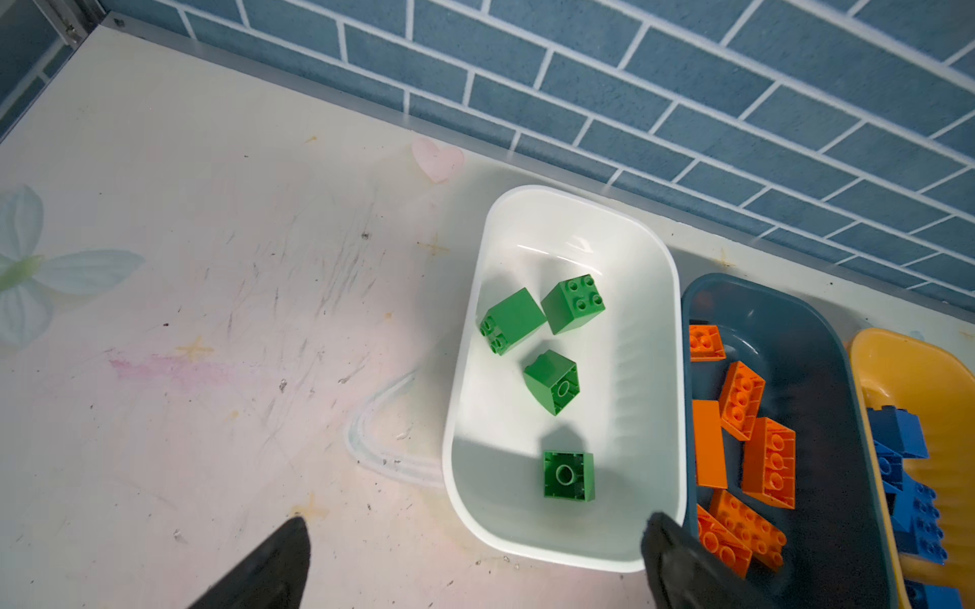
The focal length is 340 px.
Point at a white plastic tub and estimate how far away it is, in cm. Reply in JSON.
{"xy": [553, 237], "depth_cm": 31.5}
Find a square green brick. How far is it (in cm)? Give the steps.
Position in the image: (570, 472)
Endpoints: (544, 476), (593, 476)
Size in pixels = 593 − 544 = 49 px
Real size ≈ 3.6 cm
Distance from the camera = focal length × real size / size in pixels = 340 × 3.6 / 49 = 25.0 cm
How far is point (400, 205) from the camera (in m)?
0.320
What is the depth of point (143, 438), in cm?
22.7
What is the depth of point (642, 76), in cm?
30.1
